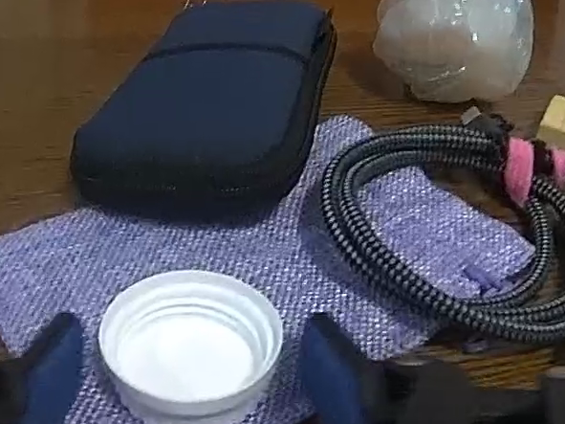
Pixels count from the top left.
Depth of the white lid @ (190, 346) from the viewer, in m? 0.154 m.
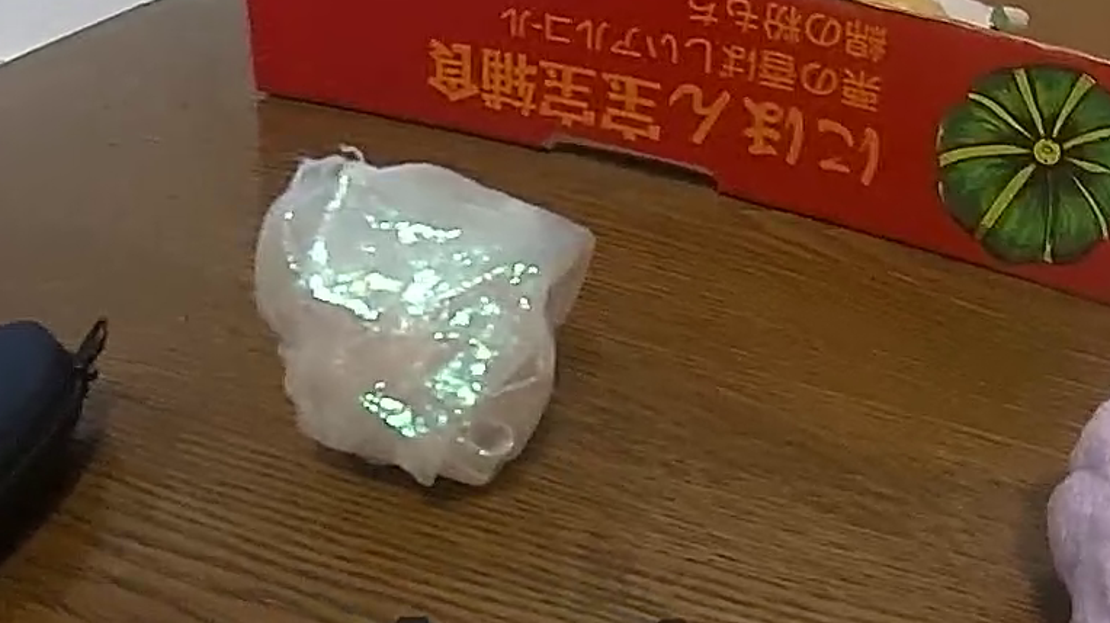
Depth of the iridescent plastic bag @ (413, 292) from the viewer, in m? 0.180 m.
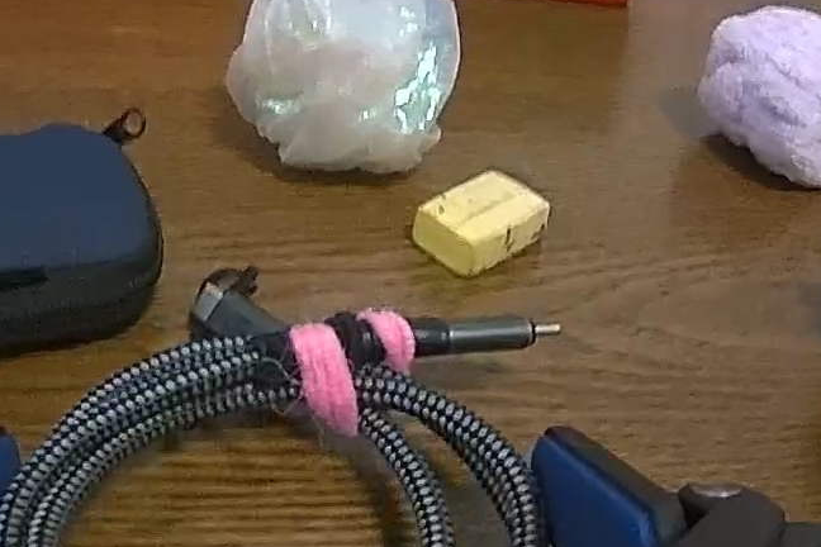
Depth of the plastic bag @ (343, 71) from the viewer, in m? 0.237 m.
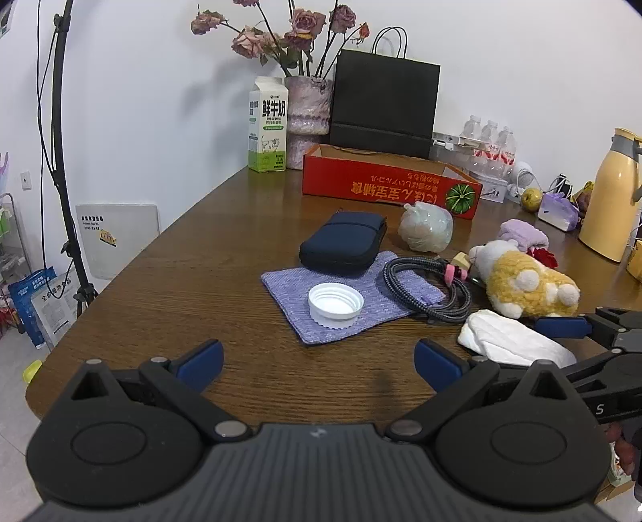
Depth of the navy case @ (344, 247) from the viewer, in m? 0.275 m.
